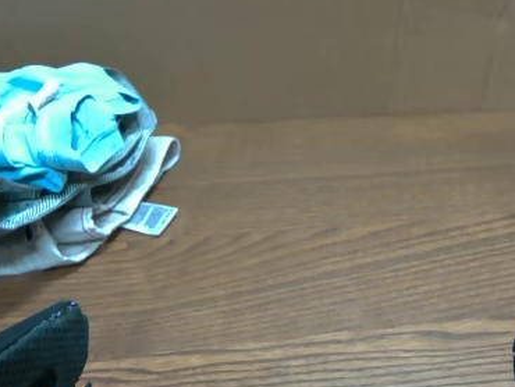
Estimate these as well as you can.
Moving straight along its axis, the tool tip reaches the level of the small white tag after 0.275 meters.
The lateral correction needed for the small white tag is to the left.
